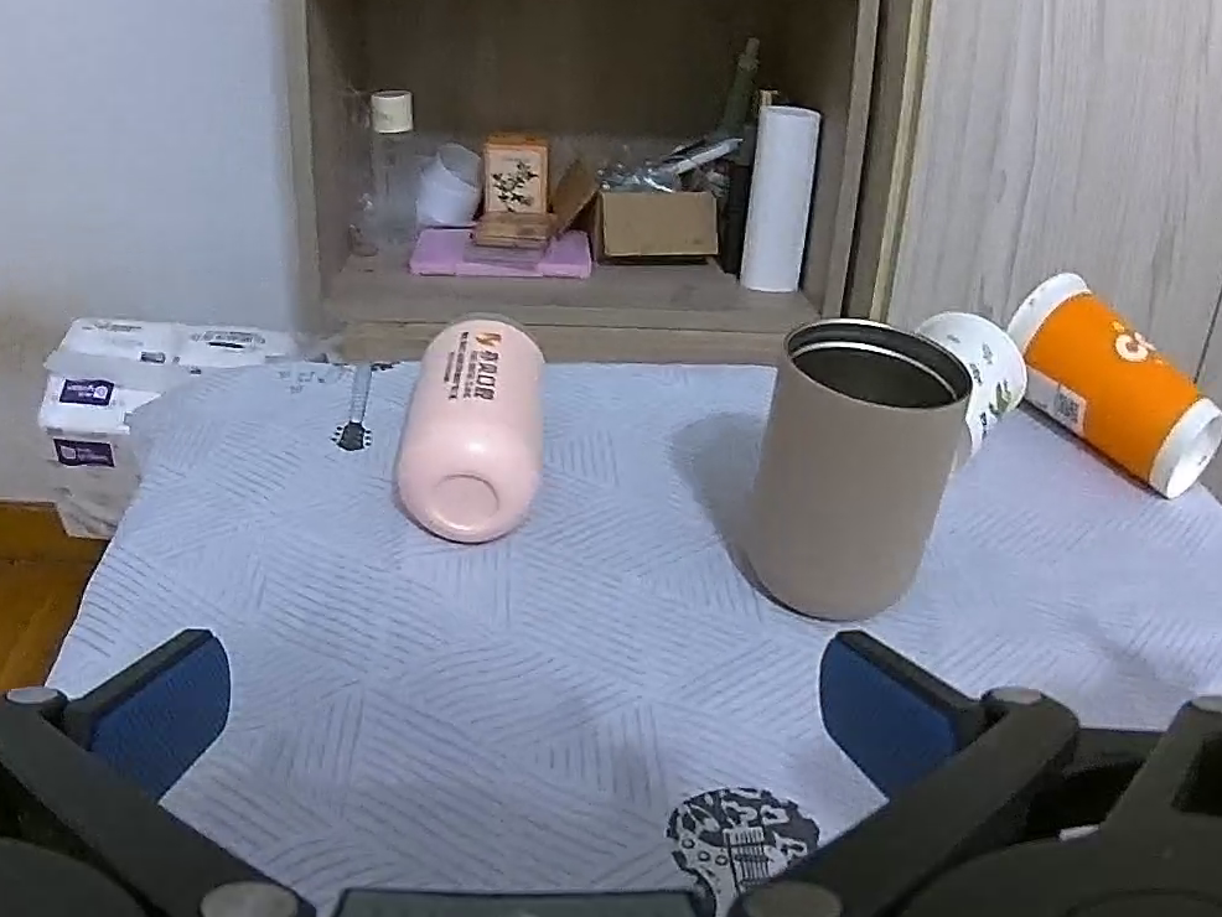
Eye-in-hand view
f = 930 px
Q1. Would a 0.04 m slot accommodate the pink bottle widthwise? Yes or no?
A1. no

Q2. In this image, which is closer: the pink bottle or the taupe tumbler?
A2. the taupe tumbler

